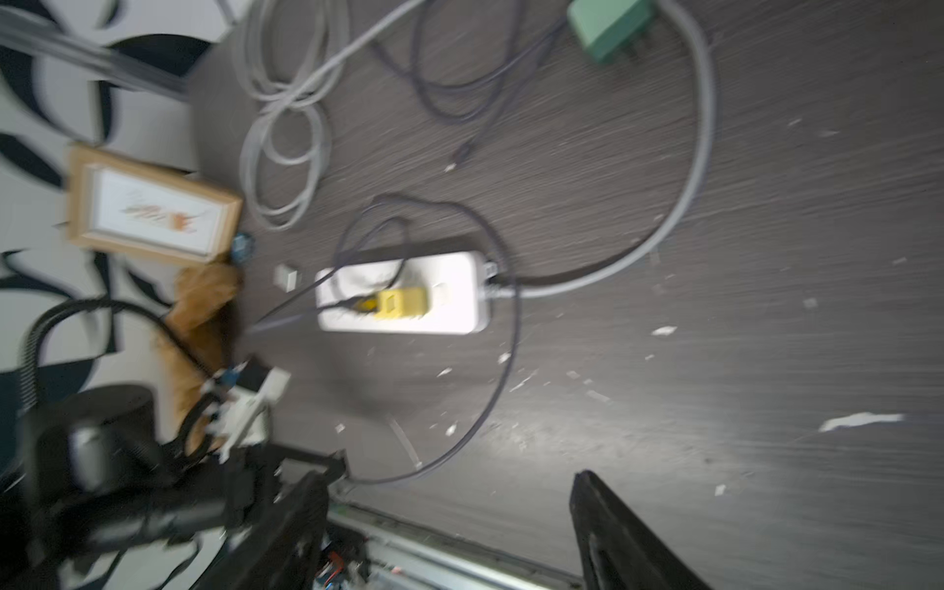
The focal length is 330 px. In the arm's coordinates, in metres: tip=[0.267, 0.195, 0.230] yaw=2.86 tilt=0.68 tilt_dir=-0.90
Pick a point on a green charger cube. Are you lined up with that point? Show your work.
Green charger cube: pixel (607, 23)
Spot straight below the gripper: (601, 343)
Offset right in the image ≈ -0.001 m
Offset up in the image ≈ 0.222 m
Image right, in the arm's axes = (cos(yaw), sin(yaw)) = (cos(2.86), sin(2.86)) = (-0.961, 0.278)
Image up, in the arm's axes = (-sin(yaw), cos(yaw)) = (-0.278, -0.961)
Move = offset right * image right + offset up * image up = -0.001 * (-0.961, 0.278) + 0.222 * (-0.278, -0.961) = (-0.061, -0.214) m
Goal = tip + move = (0.267, 0.195) + (-0.061, -0.214) = (0.206, -0.019) m
Distance to move = sqrt((-0.061)^2 + (-0.214)^2) = 0.223 m
Lined up (within 0.02 m)? 0.223 >= 0.02, so no
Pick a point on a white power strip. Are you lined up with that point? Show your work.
White power strip: pixel (454, 275)
Spot straight below the gripper: (601, 343)
Offset right in the image ≈ -0.129 m
Offset up in the image ≈ 0.051 m
Image right, in the arm's axes = (cos(yaw), sin(yaw)) = (cos(2.86), sin(2.86)) = (-0.961, 0.278)
Image up, in the arm's axes = (-sin(yaw), cos(yaw)) = (-0.278, -0.961)
Move = offset right * image right + offset up * image up = -0.129 * (-0.961, 0.278) + 0.051 * (-0.278, -0.961) = (0.110, -0.085) m
Goal = tip + move = (0.267, 0.195) + (0.110, -0.085) = (0.377, 0.110) m
Distance to move = sqrt(0.110^2 + (-0.085)^2) = 0.139 m
Lined up (within 0.02 m)? 0.139 >= 0.02, so no
